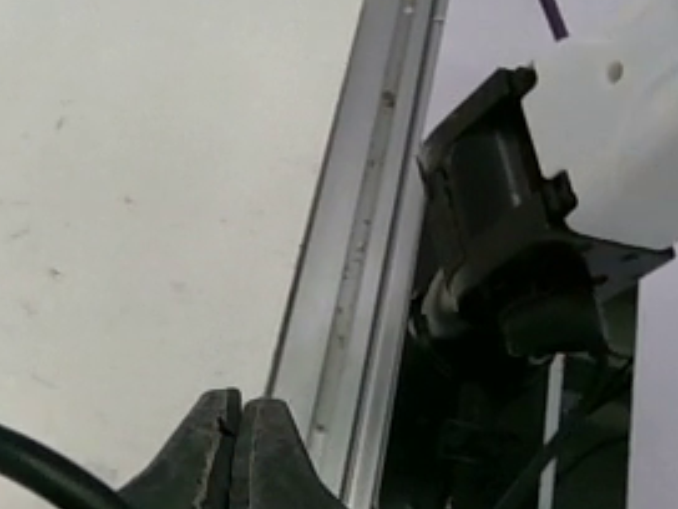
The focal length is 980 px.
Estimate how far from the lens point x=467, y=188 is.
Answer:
about 347 mm
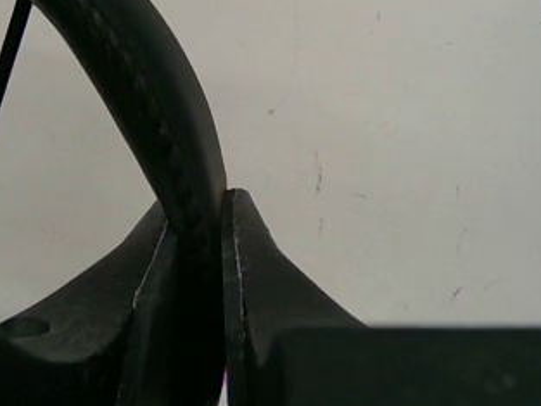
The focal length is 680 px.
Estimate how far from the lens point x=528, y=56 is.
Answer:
about 566 mm
